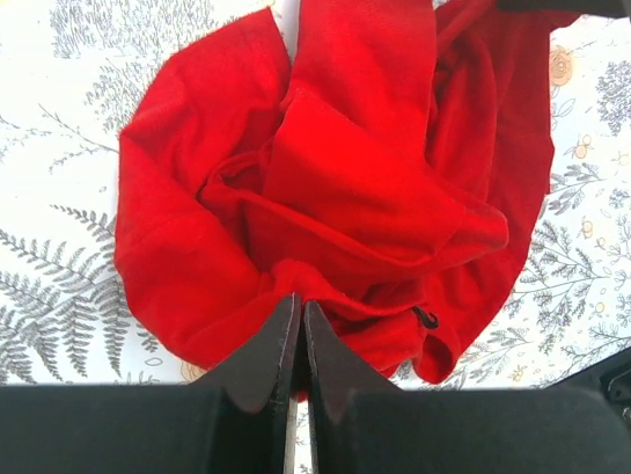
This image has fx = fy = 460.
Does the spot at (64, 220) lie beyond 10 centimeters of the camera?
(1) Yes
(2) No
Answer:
(1) Yes
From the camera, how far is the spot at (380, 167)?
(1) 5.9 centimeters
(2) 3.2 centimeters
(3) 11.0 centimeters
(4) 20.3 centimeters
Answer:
(4) 20.3 centimeters
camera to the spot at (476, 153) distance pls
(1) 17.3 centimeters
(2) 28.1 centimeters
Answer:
(2) 28.1 centimeters
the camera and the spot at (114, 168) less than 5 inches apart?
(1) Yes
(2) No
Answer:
(2) No
